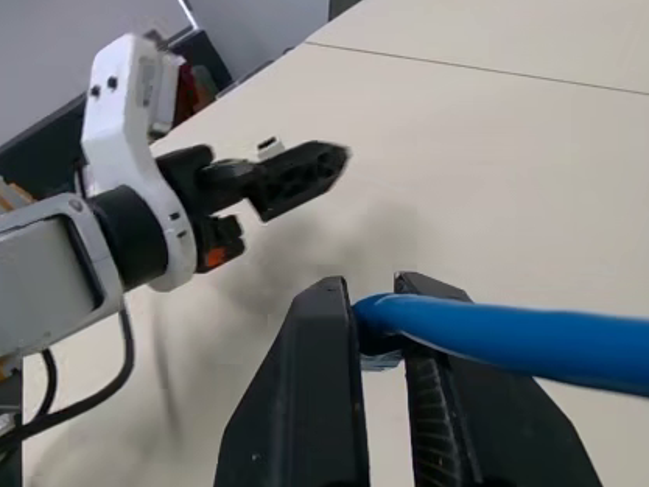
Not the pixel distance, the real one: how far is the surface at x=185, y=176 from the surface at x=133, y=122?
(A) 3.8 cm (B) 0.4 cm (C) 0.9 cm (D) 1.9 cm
(A) 3.8 cm
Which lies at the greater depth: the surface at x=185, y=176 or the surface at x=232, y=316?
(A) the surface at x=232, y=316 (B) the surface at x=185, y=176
(A) the surface at x=232, y=316
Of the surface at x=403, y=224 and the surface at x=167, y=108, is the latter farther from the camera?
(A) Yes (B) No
(B) No
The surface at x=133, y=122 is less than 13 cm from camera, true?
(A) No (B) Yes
(A) No
